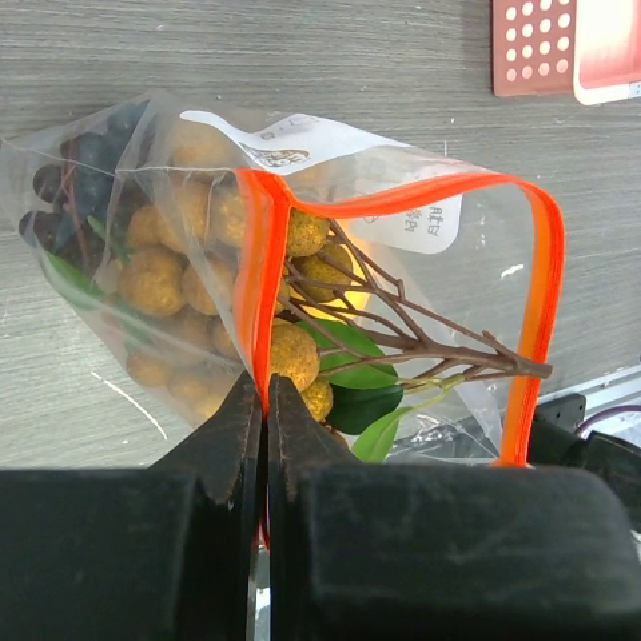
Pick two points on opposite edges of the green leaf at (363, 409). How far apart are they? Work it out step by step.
Actual size ≈ 2.5 cm
Opposite edges: (331, 410), (393, 409)
Apparent size = √((393 - 331)² + (410 - 409)²) = 62 px
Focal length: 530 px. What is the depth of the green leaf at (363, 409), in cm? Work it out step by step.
Distance from the camera = focal length · actual size / apparent size = 530 · 2.5 / 62 = 21.4 cm
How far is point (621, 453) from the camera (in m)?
0.480
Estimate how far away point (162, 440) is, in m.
0.405
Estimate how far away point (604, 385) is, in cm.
64.6
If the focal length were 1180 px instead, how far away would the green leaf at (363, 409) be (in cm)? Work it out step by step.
Distance from the camera = focal length · actual size / apparent size = 1180 · 2.5 / 62 = 47.6 cm
